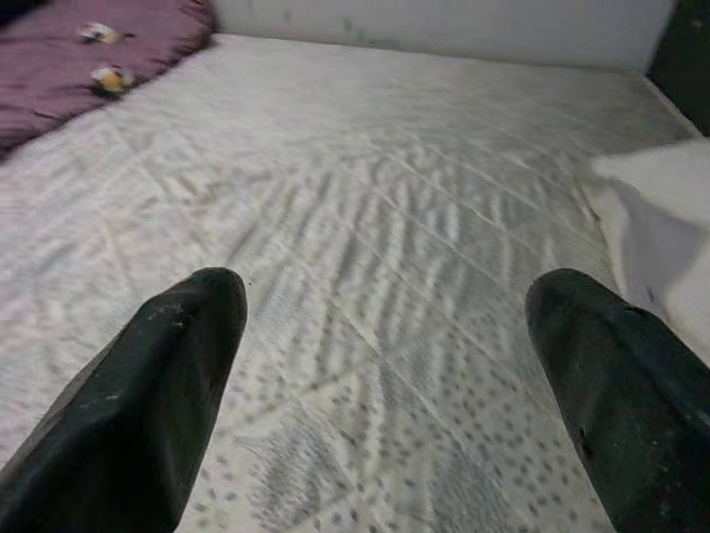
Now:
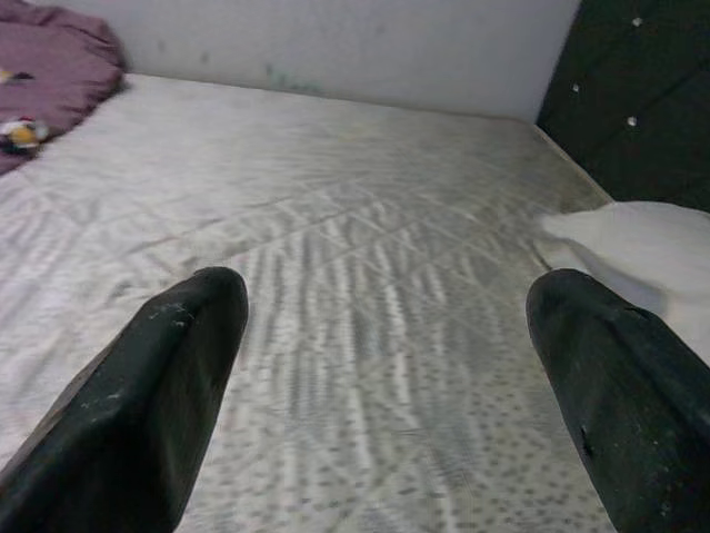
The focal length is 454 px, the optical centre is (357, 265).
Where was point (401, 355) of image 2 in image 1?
[386, 282]
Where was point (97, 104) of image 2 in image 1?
[182, 57]
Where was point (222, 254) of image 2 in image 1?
[245, 180]
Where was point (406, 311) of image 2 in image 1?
[408, 243]
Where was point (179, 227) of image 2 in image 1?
[215, 157]
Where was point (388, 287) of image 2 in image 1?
[398, 221]
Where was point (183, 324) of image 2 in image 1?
on the gripper
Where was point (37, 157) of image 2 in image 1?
[121, 99]
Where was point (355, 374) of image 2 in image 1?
[330, 292]
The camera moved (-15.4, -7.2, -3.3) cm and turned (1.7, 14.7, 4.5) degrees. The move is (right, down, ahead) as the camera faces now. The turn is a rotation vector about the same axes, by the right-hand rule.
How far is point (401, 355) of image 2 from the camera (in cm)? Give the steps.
In image 1: (386, 282)
Lens distortion: small
With the camera's turn undone = (386, 282) rotated by (-1.7, -14.7, -4.5) degrees = (270, 298)
Parallax in x = 270 − 401 = -131 px
Pixels from centre = 270 − 357 = -87 px
Depth = (focal length × move right − pixels from centre × move ahead) ÷ parallax = (454 × (-15.4) − (-87) × (-3.3)) ÷ (-131) = (-6991.6 − 287.1) ÷ (-131) = -7278.7 ÷ (-131) = 55.6 cm
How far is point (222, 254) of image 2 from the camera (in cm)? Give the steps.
In image 1: (245, 180)
Lens distortion: small
With the camera's turn undone = (245, 180) rotated by (-1.7, -14.7, -4.5) degrees = (104, 200)
Parallax in x = 104 − 222 = -118 px
Pixels from centre = 104 − 357 = -253 px
Depth = (focal length × move right − pixels from centre × move ahead) ÷ parallax = (454 × (-15.4) − (-253) × (-3.3)) ÷ (-118) = (-6991.6 − 834.9) ÷ (-118) = -7826.5 ÷ (-118) = 66.3 cm
